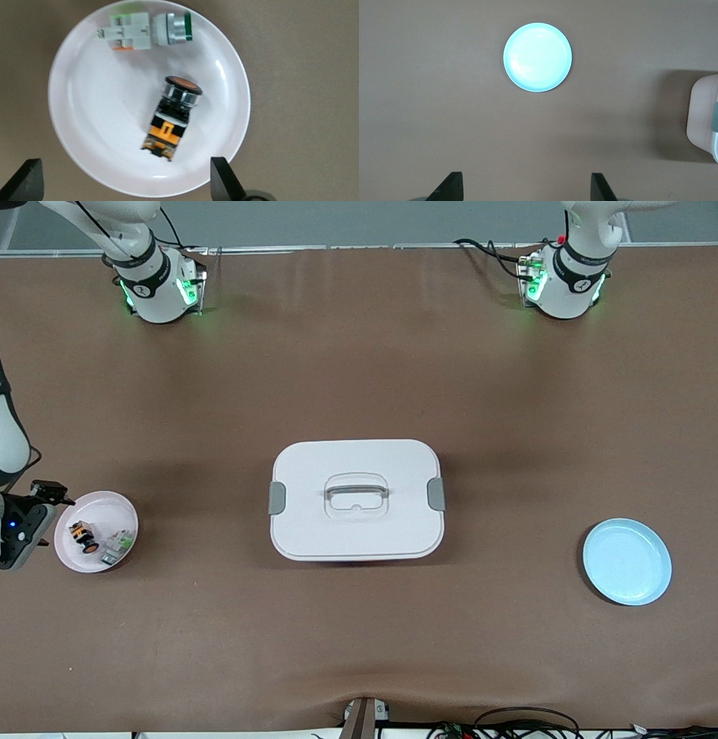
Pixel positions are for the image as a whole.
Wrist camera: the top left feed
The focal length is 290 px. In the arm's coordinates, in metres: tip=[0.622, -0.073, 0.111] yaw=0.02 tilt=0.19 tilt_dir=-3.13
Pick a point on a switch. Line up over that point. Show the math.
Switch: pixel (172, 118)
Going straight down, the gripper lands at: (149, 118)
Gap right in the picture: about 0.020 m
Gap up in the picture: about 0.002 m
Picture right, in the arm's axes = (cos(yaw), sin(yaw)) = (cos(0.02), sin(0.02)) = (1.000, 0.020)
Picture up, in the arm's axes = (-sin(yaw), cos(yaw)) = (-0.020, 1.000)
Move = gap right * picture right + gap up * picture up = 0.020 * (1.000, 0.020) + 0.002 * (-0.020, 1.000) = (0.020, 0.002) m
New position = tip + move = (0.622, -0.073) + (0.020, 0.002) = (0.642, -0.071) m
Distance to move = sqrt(0.020^2 + 0.002^2) = 0.02010 m
Lined up to begin with (within 0.02 m)? 0.02010 >= 0.02, so no
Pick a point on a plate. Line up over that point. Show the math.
Plate: pixel (78, 101)
Going straight down, the gripper lands at: (149, 118)
Gap right in the picture: about -0.076 m
Gap up in the picture: about 0.004 m
Picture right, in the arm's axes = (cos(yaw), sin(yaw)) = (cos(0.02), sin(0.02)) = (1.000, 0.020)
Picture up, in the arm's axes = (-sin(yaw), cos(yaw)) = (-0.020, 1.000)
Move = gap right * picture right + gap up * picture up = -0.076 * (1.000, 0.020) + 0.004 * (-0.020, 1.000) = (-0.076, 0.002) m
New position = tip + move = (0.622, -0.073) + (-0.076, 0.002) = (0.546, -0.071) m
Distance to move = sqrt((-0.076)^2 + 0.002^2) = 0.076 m
Lined up to begin with (within 0.02 m)? 0.076 >= 0.02, so no
